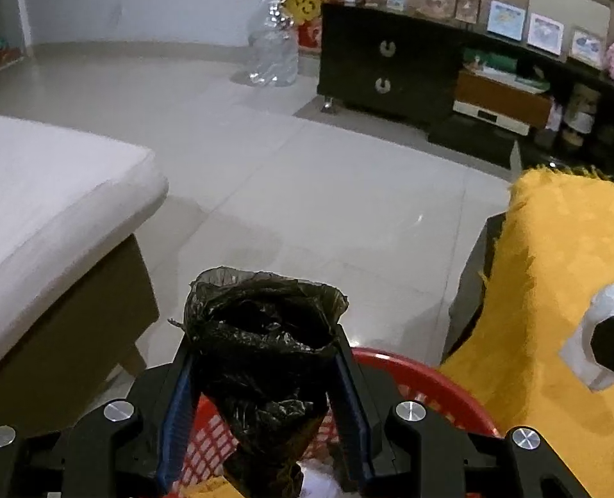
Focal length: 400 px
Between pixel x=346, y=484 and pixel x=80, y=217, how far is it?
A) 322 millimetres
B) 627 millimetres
A)
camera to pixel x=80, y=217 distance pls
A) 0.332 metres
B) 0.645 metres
A)
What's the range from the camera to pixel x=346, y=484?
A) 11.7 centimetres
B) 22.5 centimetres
B)
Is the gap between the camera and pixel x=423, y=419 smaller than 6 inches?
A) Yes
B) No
A)
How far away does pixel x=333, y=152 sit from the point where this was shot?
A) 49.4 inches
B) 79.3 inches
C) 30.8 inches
A)
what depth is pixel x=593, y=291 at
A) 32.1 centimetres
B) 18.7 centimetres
A)
